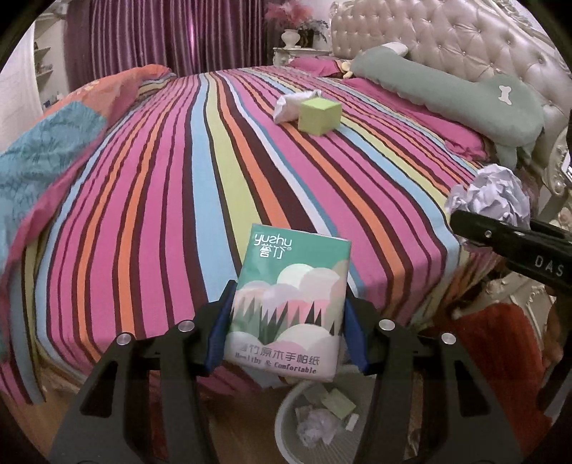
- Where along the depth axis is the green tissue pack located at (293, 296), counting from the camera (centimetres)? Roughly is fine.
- approximately 9 cm
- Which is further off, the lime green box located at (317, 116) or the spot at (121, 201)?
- the lime green box located at (317, 116)
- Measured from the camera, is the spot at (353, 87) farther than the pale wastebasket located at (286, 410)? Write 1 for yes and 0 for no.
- 1
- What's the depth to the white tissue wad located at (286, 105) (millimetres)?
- approximately 355 mm
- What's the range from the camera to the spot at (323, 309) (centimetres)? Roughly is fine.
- approximately 9 cm
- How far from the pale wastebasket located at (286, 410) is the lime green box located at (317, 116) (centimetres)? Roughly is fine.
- approximately 51 cm
